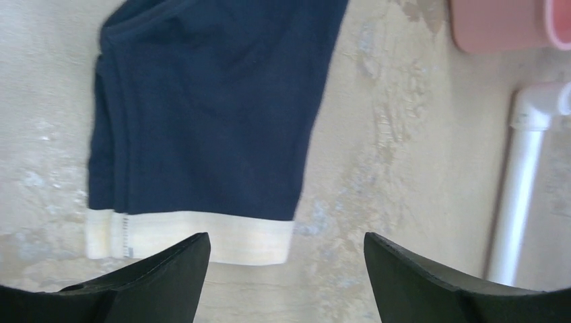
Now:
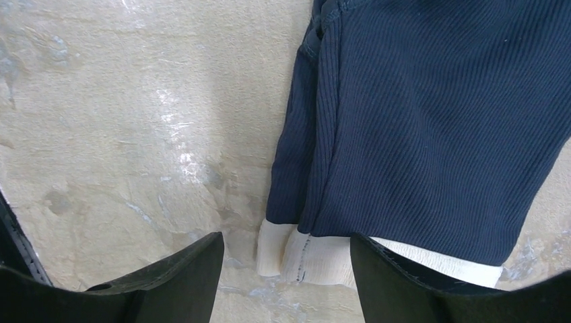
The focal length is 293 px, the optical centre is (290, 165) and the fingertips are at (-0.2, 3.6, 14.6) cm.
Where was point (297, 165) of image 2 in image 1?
[108, 159]
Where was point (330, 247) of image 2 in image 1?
[149, 223]
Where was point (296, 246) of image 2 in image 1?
[116, 226]
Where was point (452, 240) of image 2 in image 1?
[247, 205]
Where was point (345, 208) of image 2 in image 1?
[152, 190]
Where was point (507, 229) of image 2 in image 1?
[289, 193]
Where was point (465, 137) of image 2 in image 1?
[240, 128]
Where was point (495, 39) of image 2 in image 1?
[246, 61]
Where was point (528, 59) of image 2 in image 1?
[269, 73]
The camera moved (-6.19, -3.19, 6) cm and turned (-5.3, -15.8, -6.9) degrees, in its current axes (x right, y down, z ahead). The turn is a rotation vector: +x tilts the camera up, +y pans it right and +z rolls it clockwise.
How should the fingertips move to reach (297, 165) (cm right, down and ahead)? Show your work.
In image 1: (108, 159)
Lens distortion: small
Without the rotation = (108, 159) rotated by (5.3, 15.8, 6.9) degrees = (208, 119)
Shift in x = 208 - 297 = -89 px
Pixels from centre = 208 - 290 = -82 px
Depth = (focal length * move right - pixels from centre * move ahead) / shift = (293 * (-6.19) - (-82) * 6) / (-89) = (-1813.67 - (-492)) / (-89) = -1321.67 / (-89) = 14.9 cm
Right of the camera = (x - centre x) * depth / focal length = (297 - 290) * 14.9 / 293 = 0.4 cm
Down from the camera = (y - centre y) * depth / focal length = (165 - 165) * 14.9 / 293 = 0.0 cm
From the fingertips = (right, down, depth) - fingertips = (0.4, 0.0, 14.9) - (-0.2, 3.6, 14.6) = (0.6, -3.6, 0.3) cm
Is that point where the fingertips would close? no
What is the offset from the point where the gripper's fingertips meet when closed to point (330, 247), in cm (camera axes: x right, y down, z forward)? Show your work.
In image 1: (149, 223)
Lens distortion: small
Without the rotation = (149, 223) rotated by (5.3, 15.8, 6.9) degrees = (236, 180)
Shift in x = 236 - 330 = -94 px
Pixels from centre = 236 - 290 = -54 px
Depth = (focal length * move right - pixels from centre * move ahead) / shift = (293 * (-6.19) - (-54) * 6) / (-94) = (-1813.67 - (-324)) / (-94) = -1489.67 / (-94) = 15.8 cm
Right of the camera = (x - centre x) * depth / focal length = (330 - 290) * 15.8 / 293 = 2.2 cm
Down from the camera = (y - centre y) * depth / focal length = (247 - 165) * 15.8 / 293 = 4.4 cm
From the fingertips = (right, down, depth) - fingertips = (2.2, 4.4, 15.8) - (-0.2, 3.6, 14.6) = (2.4, 0.8, 1.2) cm
Is that point where the fingertips would close? maybe
